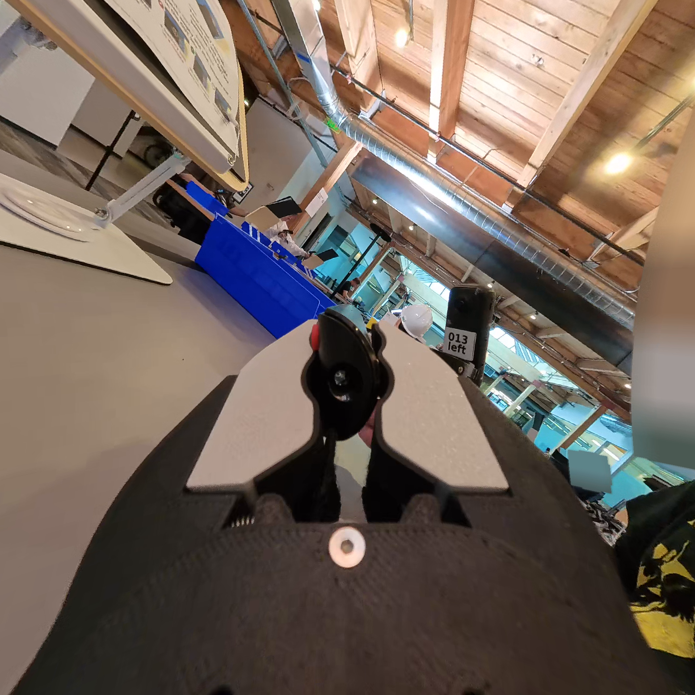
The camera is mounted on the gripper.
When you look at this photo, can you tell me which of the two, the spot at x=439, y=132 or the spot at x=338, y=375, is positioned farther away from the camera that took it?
Looks like the spot at x=439, y=132.
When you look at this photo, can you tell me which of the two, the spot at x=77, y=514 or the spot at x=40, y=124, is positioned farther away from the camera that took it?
Looks like the spot at x=40, y=124.
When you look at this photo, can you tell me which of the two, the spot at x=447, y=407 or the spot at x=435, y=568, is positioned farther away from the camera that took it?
Looks like the spot at x=447, y=407.
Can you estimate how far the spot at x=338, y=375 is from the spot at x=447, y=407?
~3.6 cm
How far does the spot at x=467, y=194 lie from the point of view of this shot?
Maybe 366.6 cm.
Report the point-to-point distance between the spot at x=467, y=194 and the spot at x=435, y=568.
Roughly 437.5 cm in a straight line.
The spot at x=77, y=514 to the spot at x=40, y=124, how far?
Just about 518.3 cm.
